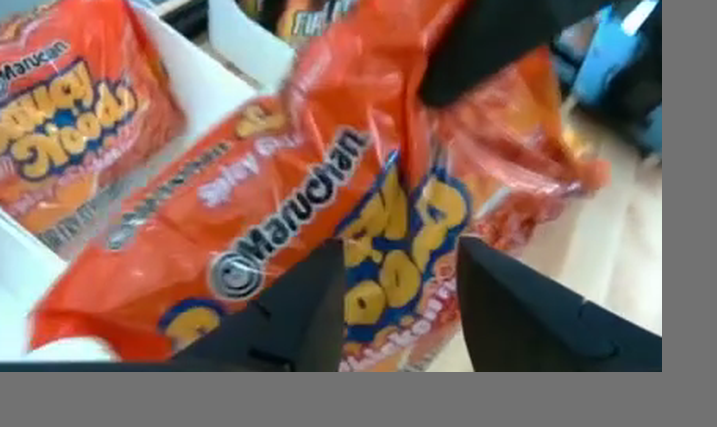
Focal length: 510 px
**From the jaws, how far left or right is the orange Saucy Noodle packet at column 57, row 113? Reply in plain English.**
Roughly 0.163m to the left for the orange Saucy Noodle packet at column 57, row 113.

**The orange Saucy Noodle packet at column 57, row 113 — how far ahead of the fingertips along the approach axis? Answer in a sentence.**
I'd say 0.158m.

